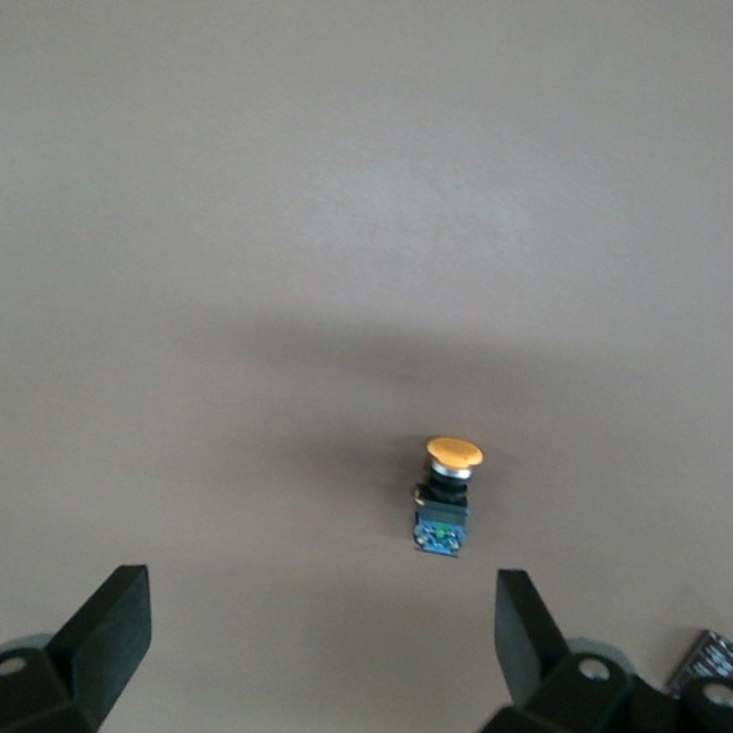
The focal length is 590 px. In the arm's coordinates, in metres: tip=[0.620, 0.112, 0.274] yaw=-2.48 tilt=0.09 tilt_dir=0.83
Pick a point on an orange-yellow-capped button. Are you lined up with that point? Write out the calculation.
Orange-yellow-capped button: pixel (452, 454)
Where the gripper would land: (383, 401)
Gap right in the picture ≈ 0.050 m
Gap up in the picture ≈ -0.032 m
Picture right, in the arm's axes = (cos(yaw), sin(yaw)) = (cos(-2.48), sin(-2.48)) = (-0.789, -0.614)
Picture up, in the arm's axes = (-sin(yaw), cos(yaw)) = (0.614, -0.789)
Move = gap right × picture right + gap up × picture up = 0.050 × (-0.789, -0.614) + (-0.032) × (0.614, -0.789) = (-0.059, -0.005) m
Target = tip + move = (0.620, 0.112) + (-0.059, -0.005) = (0.561, 0.107) m
Distance to move = √((-0.059)² + (-0.005)²) = 0.059 m
Lined up (within 0.02 m)? 0.059 ≥ 0.02, so no
